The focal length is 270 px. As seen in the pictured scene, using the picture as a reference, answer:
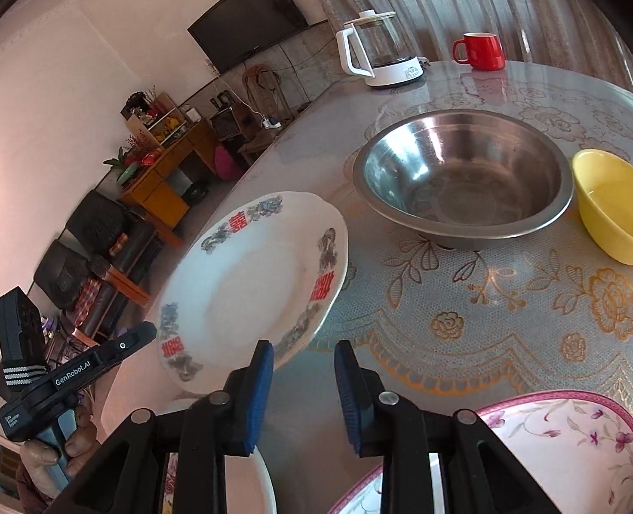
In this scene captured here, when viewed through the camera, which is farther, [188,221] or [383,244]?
[188,221]

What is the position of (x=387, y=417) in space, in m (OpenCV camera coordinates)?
(0.021, 0.046, 0.065)

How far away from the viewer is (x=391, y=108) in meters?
0.382

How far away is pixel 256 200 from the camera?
26.9 cm

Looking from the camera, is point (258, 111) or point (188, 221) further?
point (188, 221)

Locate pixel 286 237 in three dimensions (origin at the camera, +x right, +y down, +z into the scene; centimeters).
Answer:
(-2.7, -1.8, 24.2)

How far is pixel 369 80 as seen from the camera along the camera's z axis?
46.4cm

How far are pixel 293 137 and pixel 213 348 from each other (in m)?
0.400

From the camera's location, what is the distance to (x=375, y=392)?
2.98 inches

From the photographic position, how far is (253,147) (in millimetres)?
1928

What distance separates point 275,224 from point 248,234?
3.4 cm

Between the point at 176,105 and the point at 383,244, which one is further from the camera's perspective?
the point at 176,105

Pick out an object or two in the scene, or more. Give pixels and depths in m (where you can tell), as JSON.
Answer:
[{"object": "red mug", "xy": [481, 50]}, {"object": "small rose plate", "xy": [262, 484], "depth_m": 0.100}, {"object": "yellow bowl", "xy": [614, 205]}, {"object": "pink-rimmed floral plate", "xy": [545, 442]}, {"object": "white kettle", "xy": [378, 46]}, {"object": "steel bowl", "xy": [464, 179], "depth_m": 0.211}]

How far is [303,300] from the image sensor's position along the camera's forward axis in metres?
0.198

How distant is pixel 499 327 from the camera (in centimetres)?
13.0

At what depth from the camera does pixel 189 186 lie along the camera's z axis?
289.1 centimetres

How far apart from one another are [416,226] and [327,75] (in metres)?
2.042

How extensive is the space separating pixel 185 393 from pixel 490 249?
0.283 m
